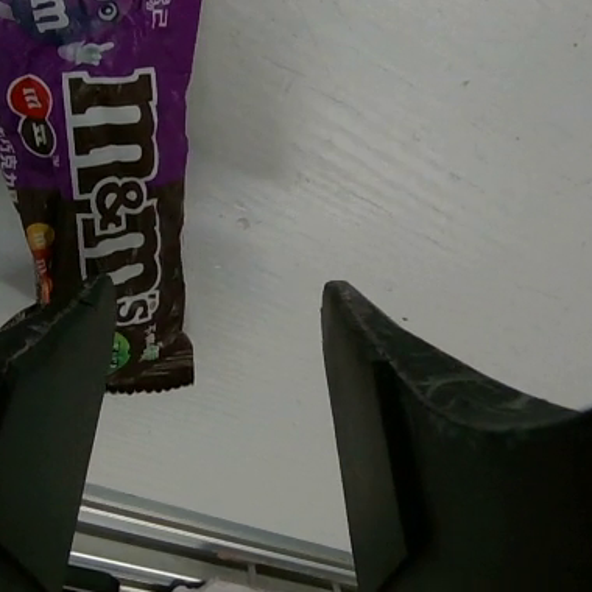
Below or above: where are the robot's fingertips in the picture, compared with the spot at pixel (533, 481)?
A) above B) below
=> A) above
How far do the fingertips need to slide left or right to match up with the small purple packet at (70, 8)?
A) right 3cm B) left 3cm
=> B) left 3cm
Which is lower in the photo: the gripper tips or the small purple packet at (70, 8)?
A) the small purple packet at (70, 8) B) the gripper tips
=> B) the gripper tips
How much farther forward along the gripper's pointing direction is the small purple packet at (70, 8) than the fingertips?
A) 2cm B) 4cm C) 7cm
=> B) 4cm
